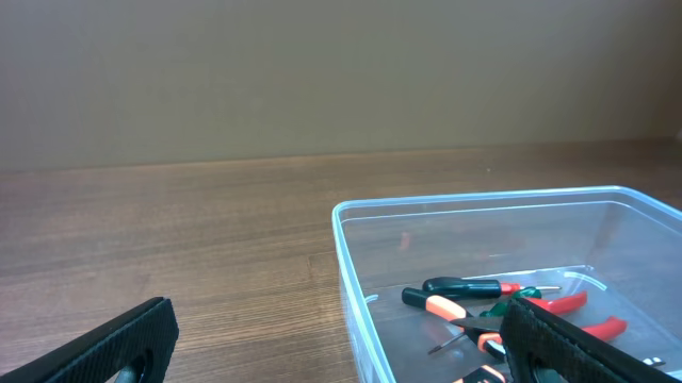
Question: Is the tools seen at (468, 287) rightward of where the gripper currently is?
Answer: yep

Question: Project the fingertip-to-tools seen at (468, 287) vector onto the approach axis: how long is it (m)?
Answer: approximately 0.186 metres

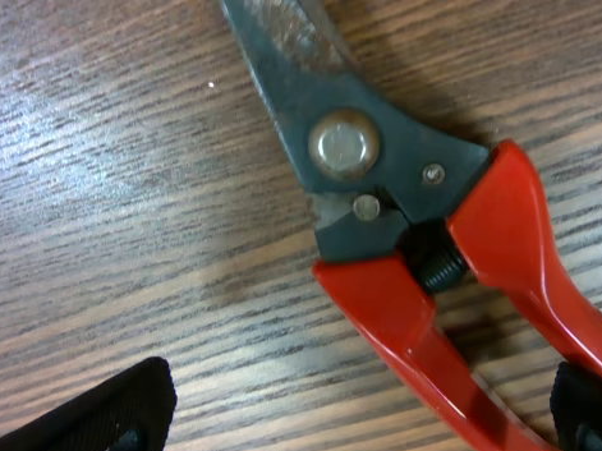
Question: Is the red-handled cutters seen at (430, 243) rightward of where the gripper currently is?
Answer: yep

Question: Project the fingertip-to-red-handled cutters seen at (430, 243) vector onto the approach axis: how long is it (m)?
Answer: approximately 0.010 metres

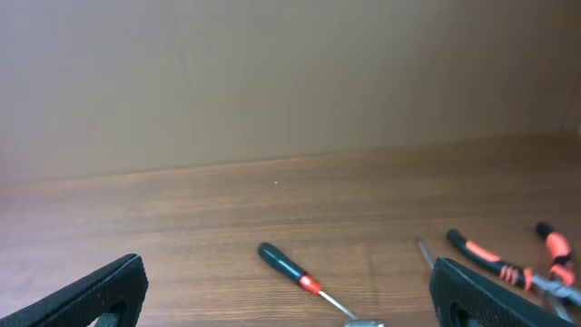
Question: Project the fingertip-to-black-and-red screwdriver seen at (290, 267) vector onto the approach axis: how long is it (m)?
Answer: approximately 0.180 metres

